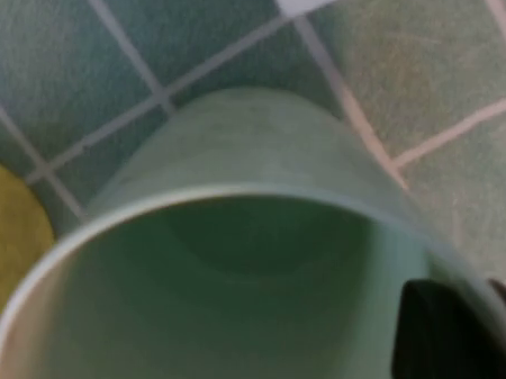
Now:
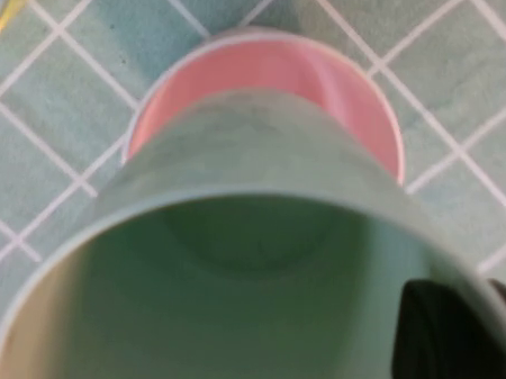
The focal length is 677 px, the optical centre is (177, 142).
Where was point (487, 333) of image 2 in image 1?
on the gripper
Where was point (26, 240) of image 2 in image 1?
out of view
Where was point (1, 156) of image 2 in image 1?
out of view
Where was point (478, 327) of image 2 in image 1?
on the gripper
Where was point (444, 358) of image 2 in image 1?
on the gripper
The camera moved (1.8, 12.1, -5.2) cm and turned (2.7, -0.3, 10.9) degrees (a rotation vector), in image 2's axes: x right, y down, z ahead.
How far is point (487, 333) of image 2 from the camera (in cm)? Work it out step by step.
Match in image 1: it moves with the camera, so can't triangulate
Estimated depth ≈ 9.4 cm
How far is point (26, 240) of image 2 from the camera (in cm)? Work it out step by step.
Match in image 1: out of view, so can't triangulate
Estimated depth ≈ 27.8 cm
